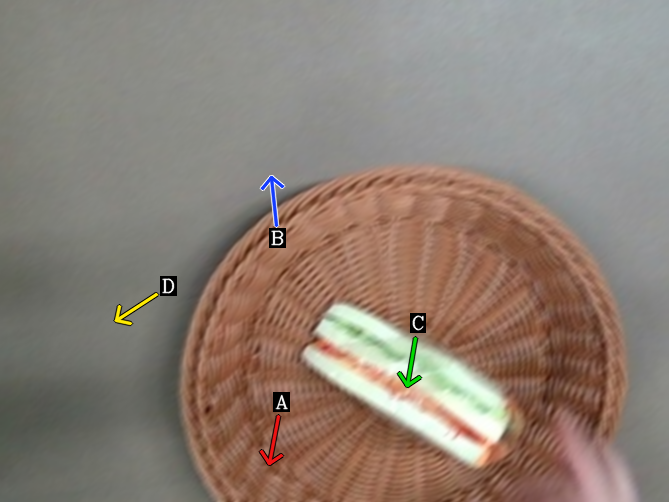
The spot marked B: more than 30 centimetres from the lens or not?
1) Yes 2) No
1) Yes

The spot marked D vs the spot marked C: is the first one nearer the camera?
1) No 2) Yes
1) No

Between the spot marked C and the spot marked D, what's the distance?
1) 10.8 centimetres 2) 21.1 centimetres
2) 21.1 centimetres

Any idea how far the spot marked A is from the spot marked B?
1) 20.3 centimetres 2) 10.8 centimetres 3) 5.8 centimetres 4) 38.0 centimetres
1) 20.3 centimetres

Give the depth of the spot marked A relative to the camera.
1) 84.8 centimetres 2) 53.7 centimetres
2) 53.7 centimetres

